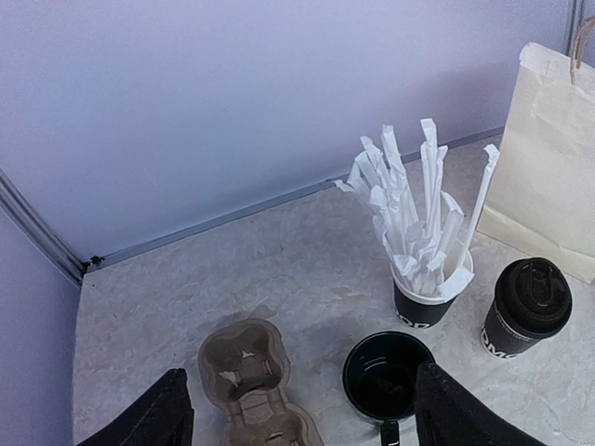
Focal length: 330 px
Input: In this photo, with respect to the cup, does the handle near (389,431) appear left or right?
Output: Left.
Input: Say the robot moves its gripper 4.3 cm forward in the direction it's pointing. Would the fingertips end up short of where they'd be level with the handle? Write 1 for yes and 0 for no.
Output: 1
Input: Moving forward 9 cm, would the gripper's fingertips go farther than the cup? Write 1 for yes and 0 for no.
Output: 0
Input: In the wrist camera image, which vertical direction is the handle from the cup? Reply with down or up.
Output: Down.
